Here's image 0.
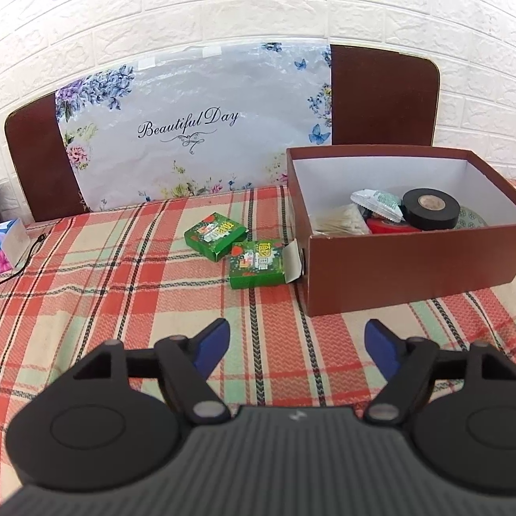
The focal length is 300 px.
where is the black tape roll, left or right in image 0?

right

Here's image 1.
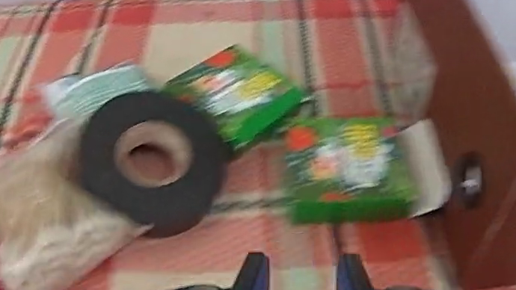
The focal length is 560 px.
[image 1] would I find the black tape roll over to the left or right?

left

